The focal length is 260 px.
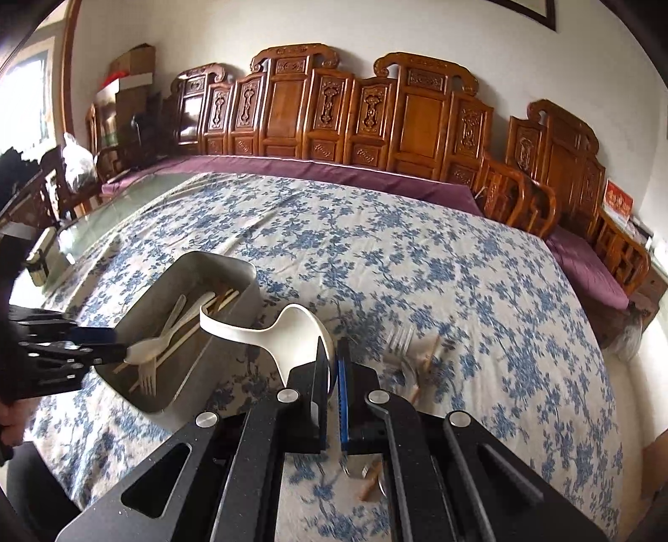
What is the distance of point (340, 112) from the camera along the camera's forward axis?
1.13m

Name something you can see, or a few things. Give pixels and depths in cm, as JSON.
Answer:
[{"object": "white ladle", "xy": [298, 334], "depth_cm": 14.4}, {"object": "metal tray", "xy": [199, 368], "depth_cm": 19.4}, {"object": "floral worktop", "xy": [418, 259], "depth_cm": 42.5}]

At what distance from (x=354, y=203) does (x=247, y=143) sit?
1084mm

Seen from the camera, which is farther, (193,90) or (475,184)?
(193,90)

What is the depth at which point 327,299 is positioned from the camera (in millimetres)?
338

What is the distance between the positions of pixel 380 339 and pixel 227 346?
0.17 meters

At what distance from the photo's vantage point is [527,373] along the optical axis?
25.0 centimetres

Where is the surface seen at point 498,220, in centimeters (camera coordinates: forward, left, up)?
(77.4, -58.1, 18.5)

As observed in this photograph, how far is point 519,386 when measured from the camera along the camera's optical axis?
0.24 metres

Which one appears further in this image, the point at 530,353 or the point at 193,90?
the point at 193,90

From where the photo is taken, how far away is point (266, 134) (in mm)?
1268

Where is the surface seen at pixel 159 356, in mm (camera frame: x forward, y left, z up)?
(231, 196, -94)

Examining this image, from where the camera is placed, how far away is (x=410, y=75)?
3.136 feet

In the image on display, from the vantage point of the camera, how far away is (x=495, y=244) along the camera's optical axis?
0.50 meters

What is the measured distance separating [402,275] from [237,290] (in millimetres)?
240

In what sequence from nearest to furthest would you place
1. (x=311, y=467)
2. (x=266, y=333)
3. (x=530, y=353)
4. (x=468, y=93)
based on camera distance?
(x=266, y=333) → (x=311, y=467) → (x=530, y=353) → (x=468, y=93)

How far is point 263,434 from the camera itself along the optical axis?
5.8 cm

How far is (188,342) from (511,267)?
0.56 meters
